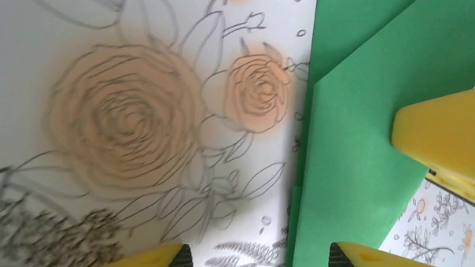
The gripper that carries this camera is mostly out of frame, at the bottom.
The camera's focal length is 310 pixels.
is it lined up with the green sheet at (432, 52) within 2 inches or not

no

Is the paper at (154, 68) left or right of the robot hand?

left

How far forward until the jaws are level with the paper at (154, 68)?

0.5 inches

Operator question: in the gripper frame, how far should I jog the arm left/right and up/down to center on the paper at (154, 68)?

left by 1.1 inches, up by 2.1 inches

